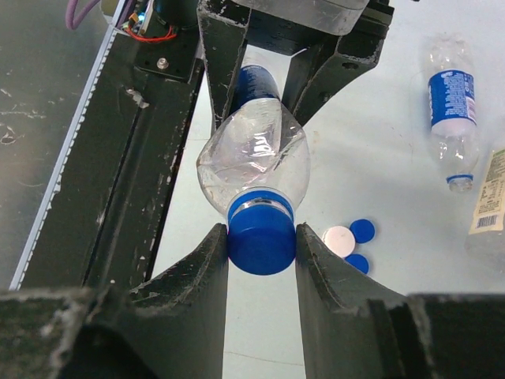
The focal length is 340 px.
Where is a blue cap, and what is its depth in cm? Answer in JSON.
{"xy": [262, 241], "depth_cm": 13.6}
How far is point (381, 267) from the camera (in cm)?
42.8
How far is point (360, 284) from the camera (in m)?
0.08
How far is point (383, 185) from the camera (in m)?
0.46
